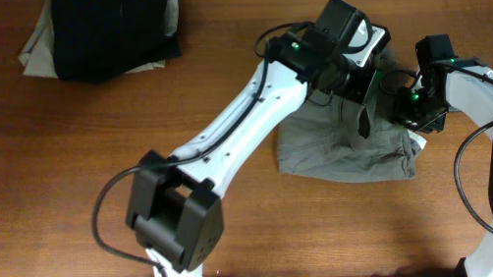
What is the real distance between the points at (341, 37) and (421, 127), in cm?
32.0
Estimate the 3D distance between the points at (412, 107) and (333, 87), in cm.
22.5
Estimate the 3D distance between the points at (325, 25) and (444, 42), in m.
0.273
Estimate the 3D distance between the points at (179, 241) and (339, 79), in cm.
32.3
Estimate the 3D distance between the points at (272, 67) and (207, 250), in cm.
22.2
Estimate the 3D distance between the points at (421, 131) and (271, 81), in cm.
44.0
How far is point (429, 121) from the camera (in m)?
0.847
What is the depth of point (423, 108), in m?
0.807
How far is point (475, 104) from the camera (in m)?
0.605
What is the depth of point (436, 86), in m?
0.702
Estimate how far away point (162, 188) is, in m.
0.505
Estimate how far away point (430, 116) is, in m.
0.816
